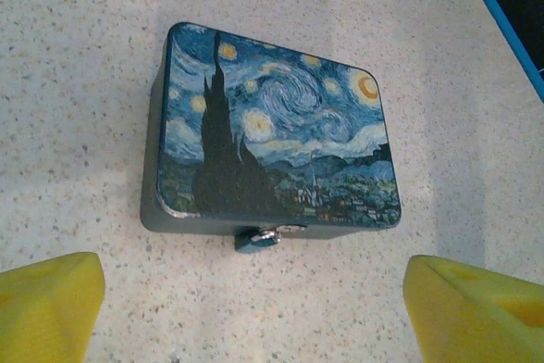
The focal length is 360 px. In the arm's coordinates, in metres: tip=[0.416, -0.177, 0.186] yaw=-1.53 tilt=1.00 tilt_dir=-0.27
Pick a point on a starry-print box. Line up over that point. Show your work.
Starry-print box: at (267, 138)
Going straight down, the gripper lands at: (139, 298)
Offset right in the picture ≈ 0.054 m
Offset up in the picture ≈ 0.093 m
Picture right, in the arm's axes = (cos(yaw), sin(yaw)) = (cos(-1.53), sin(-1.53)) = (0.041, -0.999)
Picture up, in the arm's axes = (-sin(yaw), cos(yaw)) = (0.999, 0.041)
Move = offset right × picture right + offset up × picture up = 0.054 × (0.041, -0.999) + 0.093 × (0.999, 0.041) = (0.095, -0.050) m
New position = tip + move = (0.416, -0.177) + (0.095, -0.050) = (0.511, -0.227) m
Length of the move = √(0.095² + (-0.050)²) = 0.107 m
Lined up before moving (within 0.02 m)? 0.107 ≥ 0.02, so no
